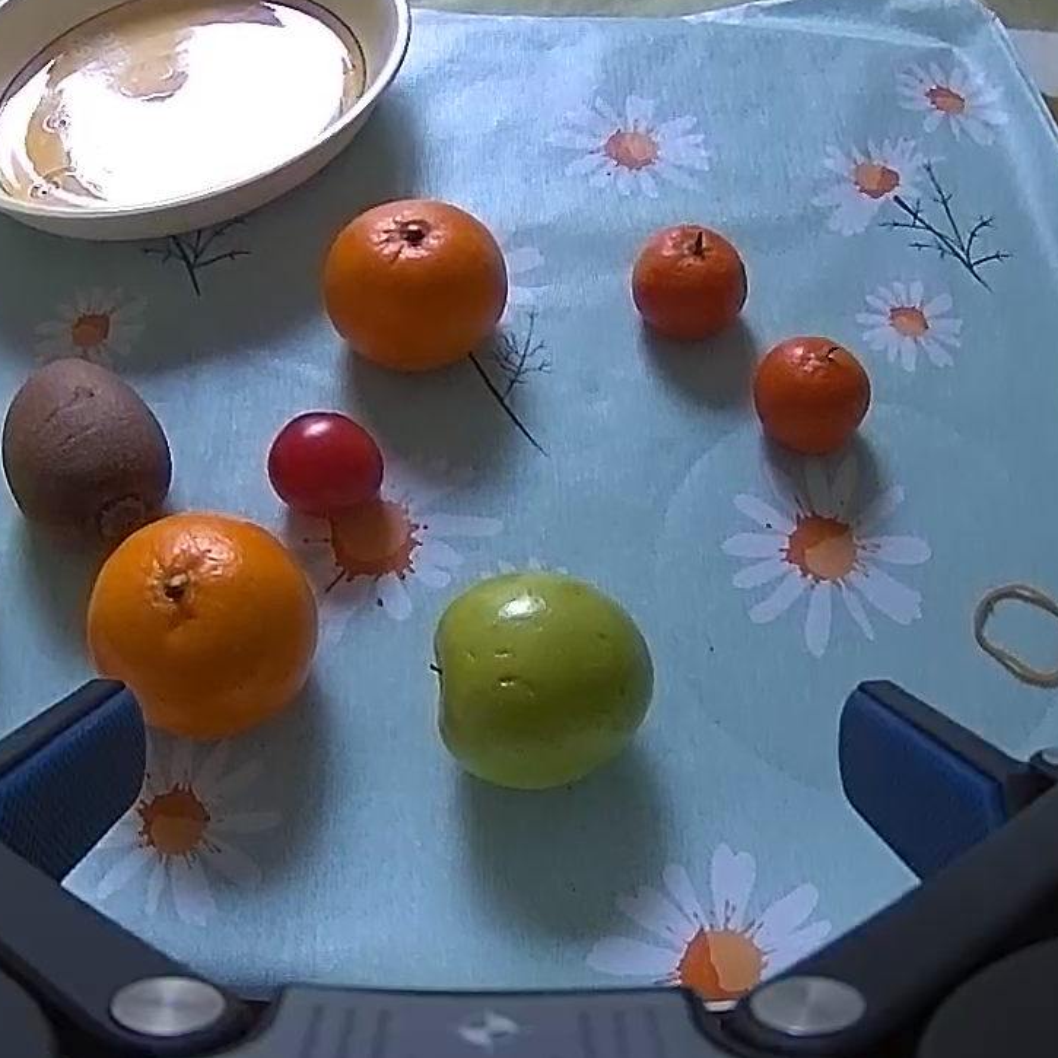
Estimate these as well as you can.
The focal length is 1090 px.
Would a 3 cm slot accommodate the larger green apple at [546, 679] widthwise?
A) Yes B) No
B
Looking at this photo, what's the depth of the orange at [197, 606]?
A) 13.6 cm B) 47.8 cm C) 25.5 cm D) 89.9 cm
C
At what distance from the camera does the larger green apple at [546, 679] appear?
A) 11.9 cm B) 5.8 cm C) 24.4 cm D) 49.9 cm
C
